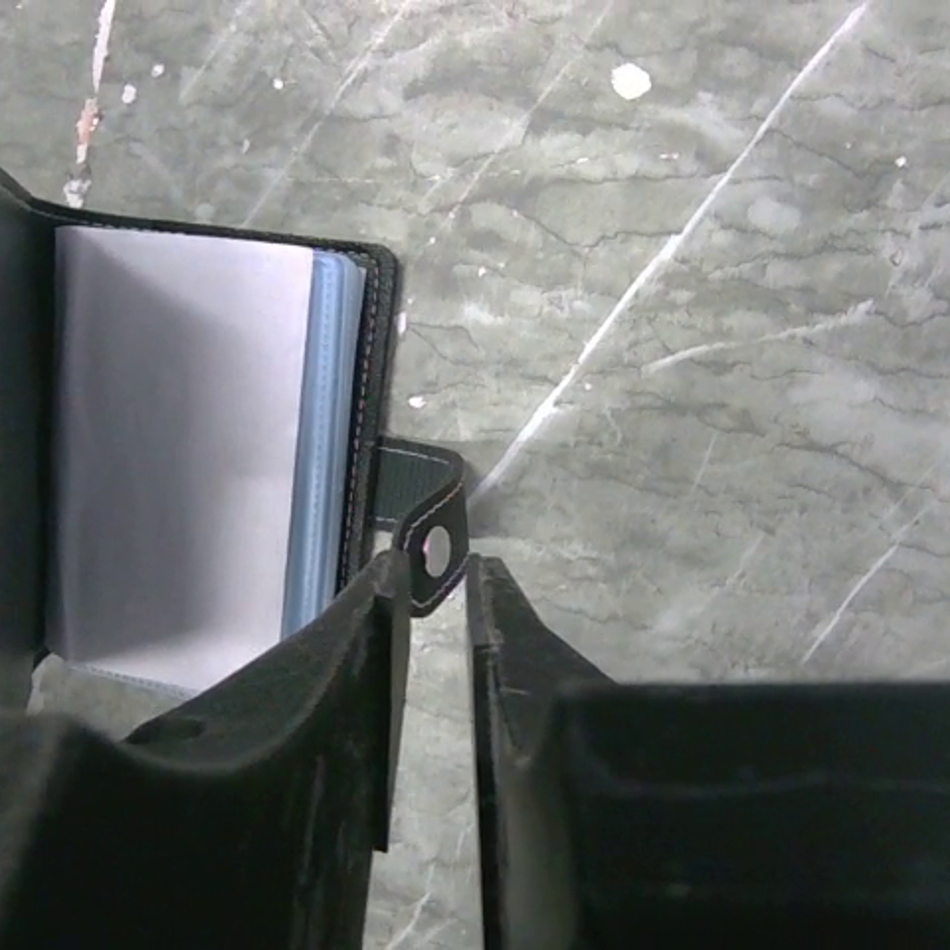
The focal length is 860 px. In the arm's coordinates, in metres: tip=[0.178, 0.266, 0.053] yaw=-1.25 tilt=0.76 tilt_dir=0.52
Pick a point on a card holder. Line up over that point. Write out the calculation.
Card holder: pixel (404, 499)
Spot straight below the gripper: (486, 528)
Error right in the image ~ -0.018 m
Error up in the image ~ 0.007 m
Image right, in the arm's axes = (cos(yaw), sin(yaw)) = (cos(-1.25), sin(-1.25)) = (0.315, -0.949)
Image up, in the arm's axes = (-sin(yaw), cos(yaw)) = (0.949, 0.315)
Move = error right * image right + error up * image up = -0.018 * (0.315, -0.949) + 0.007 * (0.949, 0.315) = (0.001, 0.019) m
Goal = tip + move = (0.178, 0.266) + (0.001, 0.019) = (0.179, 0.285) m
Length of the move = sqrt(0.001**2 + 0.019**2) = 0.019 m
Lined up before moving (within 0.02 m)? 0.019 < 0.02, so yes
